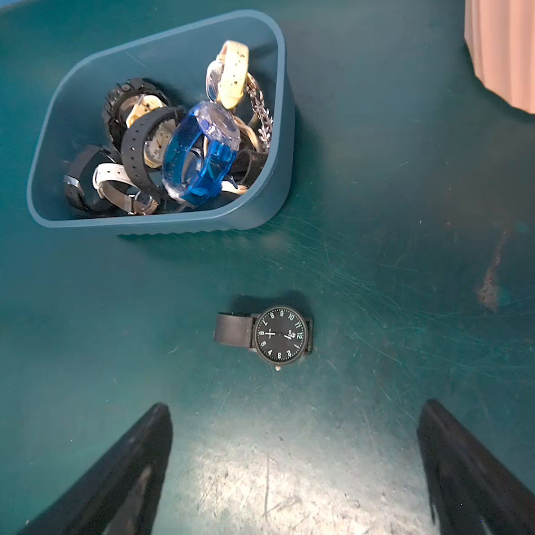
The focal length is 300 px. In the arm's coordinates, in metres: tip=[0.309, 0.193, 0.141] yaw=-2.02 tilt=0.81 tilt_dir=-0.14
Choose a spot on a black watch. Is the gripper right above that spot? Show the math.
Black watch: at (274, 333)
Spot straight below the gripper: (343, 389)
Gap right in the picture ≈ -0.046 m
Gap up in the picture ≈ 0.036 m
Picture right, in the arm's axes = (cos(yaw), sin(yaw)) = (cos(-2.02), sin(-2.02)) = (-0.434, -0.901)
Picture up, in the arm's axes = (-sin(yaw), cos(yaw)) = (0.901, -0.434)
Move = gap right × picture right + gap up × picture up = -0.046 × (-0.434, -0.901) + 0.036 × (0.901, -0.434) = (0.052, 0.026) m
Target = tip + move = (0.309, 0.193) + (0.052, 0.026) = (0.361, 0.219) m
Length of the move = √(0.052² + 0.026²) = 0.058 m
Lined up (within 0.02 m)? 0.058 ≥ 0.02, so no
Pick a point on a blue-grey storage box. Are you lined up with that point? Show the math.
Blue-grey storage box: at (170, 58)
Spot straight below the gripper: (343, 389)
Gap right in the picture ≈ -0.139 m
Gap up in the picture ≈ 0.266 m
Picture right, in the arm's axes = (cos(yaw), sin(yaw)) = (cos(-2.02), sin(-2.02)) = (-0.434, -0.901)
Picture up, in the arm's axes = (-sin(yaw), cos(yaw)) = (0.901, -0.434)
Move = gap right × picture right + gap up × picture up = -0.139 × (-0.434, -0.901) + 0.266 × (0.901, -0.434) = (0.300, 0.010) m
Target = tip + move = (0.309, 0.193) + (0.300, 0.010) = (0.609, 0.203) m
Length of the move = √(0.300² + 0.010²) = 0.300 m
Lined up (within 0.02 m)? 0.300 ≥ 0.02, so no
